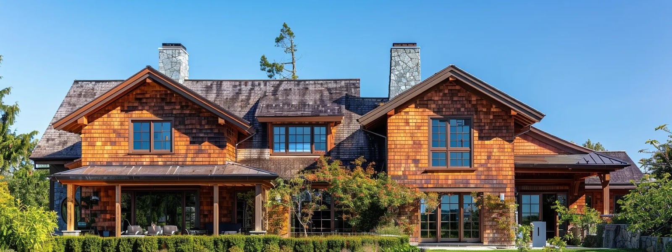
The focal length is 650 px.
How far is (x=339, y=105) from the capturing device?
24.6 m

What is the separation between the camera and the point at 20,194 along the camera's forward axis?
120ft

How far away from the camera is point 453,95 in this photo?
21.5 m

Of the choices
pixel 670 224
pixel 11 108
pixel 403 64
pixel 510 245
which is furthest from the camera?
pixel 11 108

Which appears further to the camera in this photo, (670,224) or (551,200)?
(551,200)

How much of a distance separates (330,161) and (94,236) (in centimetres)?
831

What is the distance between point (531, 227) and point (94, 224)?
14.3 m

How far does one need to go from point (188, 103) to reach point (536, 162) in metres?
11.9

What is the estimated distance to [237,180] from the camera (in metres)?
20.1

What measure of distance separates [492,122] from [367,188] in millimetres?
4751

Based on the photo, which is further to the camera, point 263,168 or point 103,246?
point 263,168

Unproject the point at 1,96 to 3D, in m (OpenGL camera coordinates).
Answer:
(-18.96, 1.66, -36.84)

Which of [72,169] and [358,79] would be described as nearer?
[72,169]

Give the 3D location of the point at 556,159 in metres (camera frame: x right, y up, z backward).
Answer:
(7.74, -1.19, -22.81)

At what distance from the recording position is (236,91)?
2659cm

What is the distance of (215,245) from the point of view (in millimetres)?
18750

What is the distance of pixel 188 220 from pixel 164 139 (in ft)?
9.73

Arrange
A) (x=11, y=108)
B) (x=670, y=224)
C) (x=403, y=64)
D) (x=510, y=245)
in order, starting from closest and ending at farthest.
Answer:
(x=670, y=224) < (x=510, y=245) < (x=403, y=64) < (x=11, y=108)

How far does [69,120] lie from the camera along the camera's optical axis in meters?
20.9

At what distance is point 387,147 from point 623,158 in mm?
12248

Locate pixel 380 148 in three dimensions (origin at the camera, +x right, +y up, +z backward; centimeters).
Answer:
(162, -84, -2377)

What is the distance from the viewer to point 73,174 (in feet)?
64.8

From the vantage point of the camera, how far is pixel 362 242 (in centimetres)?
1803
